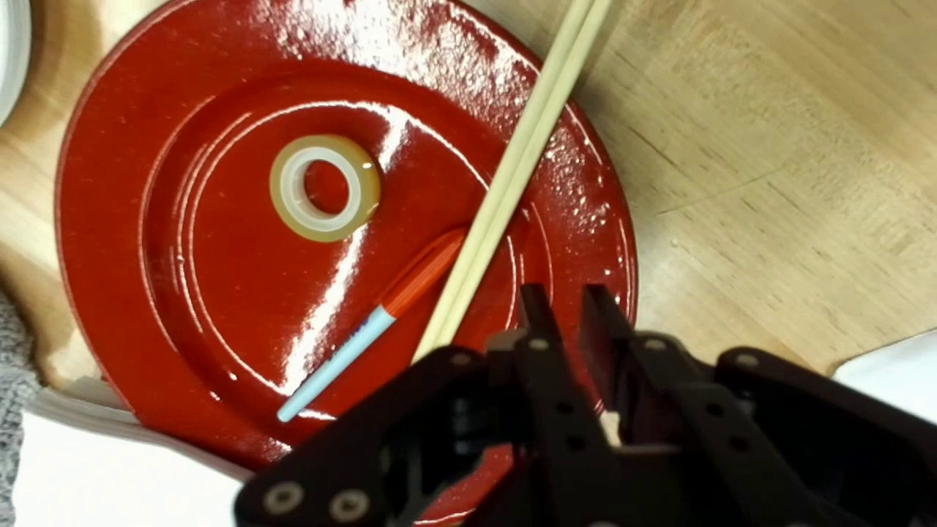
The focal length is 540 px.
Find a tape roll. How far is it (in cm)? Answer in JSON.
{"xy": [361, 176], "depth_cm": 22.8}
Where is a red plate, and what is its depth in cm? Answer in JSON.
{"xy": [102, 219], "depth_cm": 24.3}
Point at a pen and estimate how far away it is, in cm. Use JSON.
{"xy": [345, 359], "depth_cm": 25.8}
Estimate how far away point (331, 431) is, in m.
0.096
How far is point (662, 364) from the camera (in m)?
0.119
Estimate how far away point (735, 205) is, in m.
0.222
